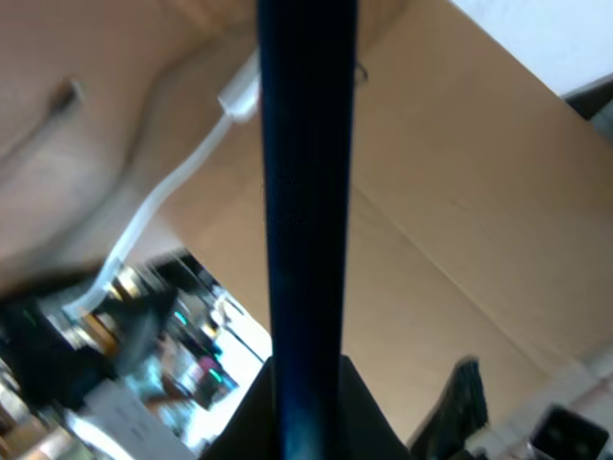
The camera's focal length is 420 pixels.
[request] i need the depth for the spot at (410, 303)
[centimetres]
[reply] about 96.9 centimetres
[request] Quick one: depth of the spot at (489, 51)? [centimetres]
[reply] about 86.9 centimetres
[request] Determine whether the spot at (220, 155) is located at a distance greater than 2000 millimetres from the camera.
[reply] no
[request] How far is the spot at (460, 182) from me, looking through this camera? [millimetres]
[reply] about 914 millimetres
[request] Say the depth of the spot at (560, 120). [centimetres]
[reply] about 85.0 centimetres
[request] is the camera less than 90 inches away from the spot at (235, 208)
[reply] yes
